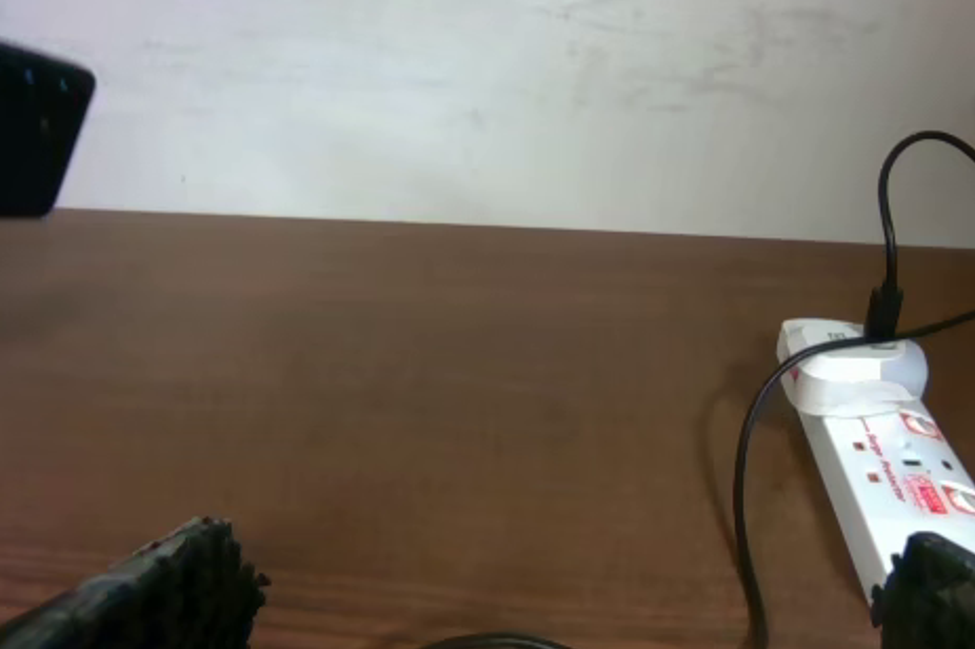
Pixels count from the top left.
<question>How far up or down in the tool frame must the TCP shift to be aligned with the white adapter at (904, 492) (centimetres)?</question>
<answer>Down: 13.4 centimetres</answer>
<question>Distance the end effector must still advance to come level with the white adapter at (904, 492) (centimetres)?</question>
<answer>Approximately 17.8 centimetres</answer>
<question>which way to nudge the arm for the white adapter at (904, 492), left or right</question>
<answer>Right</answer>
